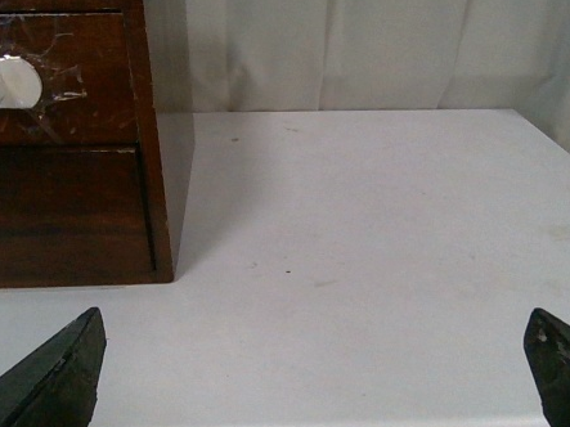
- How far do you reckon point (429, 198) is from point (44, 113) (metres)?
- 0.367 meters
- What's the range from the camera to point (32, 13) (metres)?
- 0.277 meters
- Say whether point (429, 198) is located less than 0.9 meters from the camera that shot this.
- yes
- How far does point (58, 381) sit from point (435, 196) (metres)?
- 0.487 meters
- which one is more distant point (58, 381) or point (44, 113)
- point (44, 113)
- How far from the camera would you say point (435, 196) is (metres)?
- 0.528 meters
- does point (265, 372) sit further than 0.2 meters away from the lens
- yes
